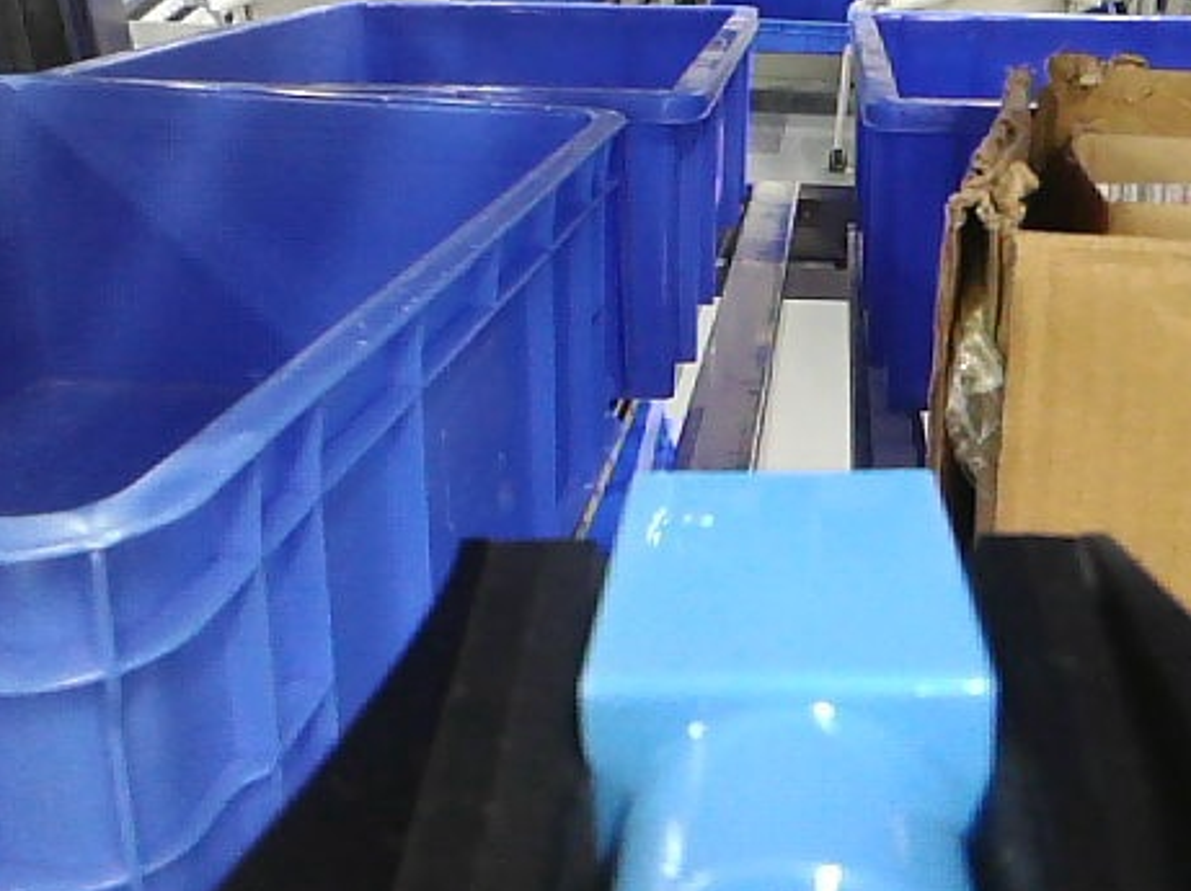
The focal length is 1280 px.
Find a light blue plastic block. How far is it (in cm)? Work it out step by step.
Pixel: (789, 693)
Edge pixels: (582, 707), (993, 707)
Size in the image = 993 − 582 = 411 px
True size ≈ 2.8 cm
Distance = focal length × true size / size in the image = 1280 × 2.8 / 411 = 8.7 cm
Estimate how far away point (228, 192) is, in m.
0.62
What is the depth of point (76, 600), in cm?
22.0
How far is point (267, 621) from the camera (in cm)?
27.2
